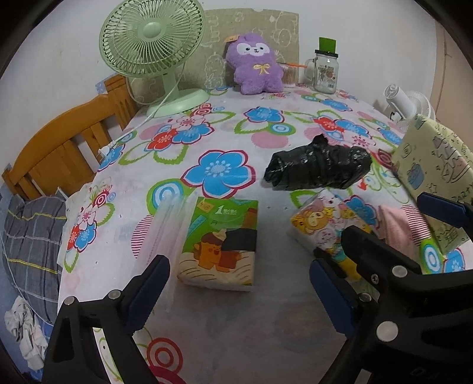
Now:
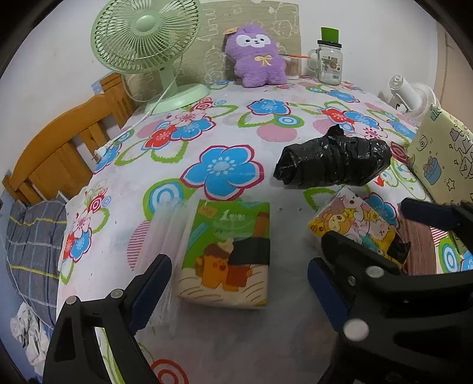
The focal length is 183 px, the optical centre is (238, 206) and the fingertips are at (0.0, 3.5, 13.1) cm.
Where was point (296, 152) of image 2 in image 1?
[282, 158]
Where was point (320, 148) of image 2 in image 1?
[304, 155]
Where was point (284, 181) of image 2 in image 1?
[273, 183]
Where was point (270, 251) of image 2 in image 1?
[257, 240]
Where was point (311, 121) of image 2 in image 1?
[303, 129]
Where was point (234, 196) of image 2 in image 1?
[228, 195]
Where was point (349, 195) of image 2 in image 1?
[329, 196]
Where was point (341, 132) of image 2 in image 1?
[325, 140]
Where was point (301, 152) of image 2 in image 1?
[287, 159]
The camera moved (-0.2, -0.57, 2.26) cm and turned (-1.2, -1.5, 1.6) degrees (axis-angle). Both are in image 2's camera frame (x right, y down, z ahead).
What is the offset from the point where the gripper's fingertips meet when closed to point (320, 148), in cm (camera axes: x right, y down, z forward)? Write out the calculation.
Match in image 1: (304, 155)
Lens distortion: too large to triangulate
Depth by eye ≈ 13.5 cm
Right of the camera ≈ 6.8 cm
Down from the camera ≈ -4.8 cm
From the fingertips = (right, down, depth) - fingertips = (6.8, -4.8, 13.5) - (0.0, 3.5, 13.1) = (6.8, -8.3, 0.4) cm
If I closed now, would that point be between the fingertips? no
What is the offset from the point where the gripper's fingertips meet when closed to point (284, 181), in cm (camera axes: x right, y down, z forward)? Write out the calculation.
Match in image 1: (273, 183)
Lens distortion: small
Corrected for the turn = (273, 183) rotated by (1.2, 1.5, -1.6) degrees = (277, 178)
Parallax in x = 277 - 284 = -7 px, too small to triangulate
Depth by eye ≈ 15.0 cm
Right of the camera = (x - centre x) · depth / focal length = (284 - 238) · 15.0 / 183 = 3.8 cm
Down from the camera = (y - centre y) · depth / focal length = (181 - 206) · 15.0 / 183 = -2.0 cm
From the fingertips = (right, down, depth) - fingertips = (3.8, -2.0, 15.0) - (0.0, 3.5, 13.1) = (3.8, -5.5, 1.9) cm
If I closed now, would that point be between the fingertips? no
